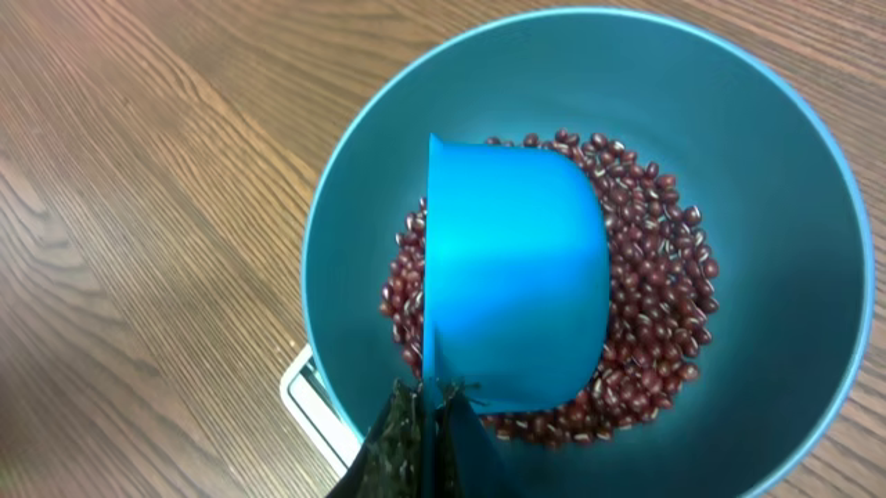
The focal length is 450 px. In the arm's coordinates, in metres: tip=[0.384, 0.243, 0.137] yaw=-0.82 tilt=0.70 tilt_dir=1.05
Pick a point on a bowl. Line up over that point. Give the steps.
Bowl: at (623, 74)
Going straight down, the gripper lands at: (508, 378)
Gap right in the image ≈ 0.055 m
Gap up in the image ≈ 0.113 m
Image right, in the arm's axes = (cos(yaw), sin(yaw)) = (cos(-0.82), sin(-0.82)) = (0.682, -0.731)
Image up, in the arm's axes = (-sin(yaw), cos(yaw)) = (0.731, 0.682)
Move = gap right × image right + gap up × image up = 0.055 × (0.682, -0.731) + 0.113 × (0.731, 0.682) = (0.120, 0.037) m
Target = tip + move = (0.384, 0.243) + (0.120, 0.037) = (0.504, 0.280) m
Distance to move = √(0.120² + 0.037²) = 0.126 m
Lined up before the move (within 0.02 m)? 0.126 ≥ 0.02, so no
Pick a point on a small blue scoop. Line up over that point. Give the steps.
Small blue scoop: at (515, 244)
Going straight down, the gripper lands at: (508, 378)
Gap right in the image ≈ 0.017 m
Gap up in the image ≈ 0.037 m
Image right, in the arm's axes = (cos(yaw), sin(yaw)) = (cos(-0.82), sin(-0.82)) = (0.682, -0.731)
Image up, in the arm's axes = (-sin(yaw), cos(yaw)) = (0.731, 0.682)
Move = gap right × image right + gap up × image up = 0.017 × (0.682, -0.731) + 0.037 × (0.731, 0.682) = (0.039, 0.013) m
Target = tip + move = (0.384, 0.243) + (0.039, 0.013) = (0.423, 0.256) m
Distance to move = √(0.039² + 0.013²) = 0.041 m
Lined up before the move (within 0.02 m)? 0.041 ≥ 0.02, so no
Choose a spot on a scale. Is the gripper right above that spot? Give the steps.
Scale: at (302, 388)
Going straight down, the gripper lands at: (508, 378)
Gap right in the image ≈ -0.109 m
Gap up in the image ≈ -0.006 m
Image right, in the arm's axes = (cos(yaw), sin(yaw)) = (cos(-0.82), sin(-0.82)) = (0.682, -0.731)
Image up, in the arm's axes = (-sin(yaw), cos(yaw)) = (0.731, 0.682)
Move = gap right × image right + gap up × image up = -0.109 × (0.682, -0.731) + (-0.006) × (0.731, 0.682) = (-0.079, 0.076) m
Target = tip + move = (0.384, 0.243) + (-0.079, 0.076) = (0.305, 0.319) m
Distance to move = √((-0.079)² + 0.076²) = 0.110 m
Lined up (within 0.02 m)? 0.110 ≥ 0.02, so no
